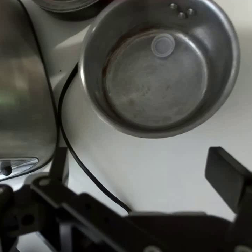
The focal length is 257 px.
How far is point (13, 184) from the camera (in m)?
0.37
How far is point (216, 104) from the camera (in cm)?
23.5
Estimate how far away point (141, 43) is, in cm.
33.0
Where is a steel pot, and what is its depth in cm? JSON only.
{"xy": [158, 131], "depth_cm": 26.7}
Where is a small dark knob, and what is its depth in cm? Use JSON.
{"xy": [6, 168], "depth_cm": 31.0}
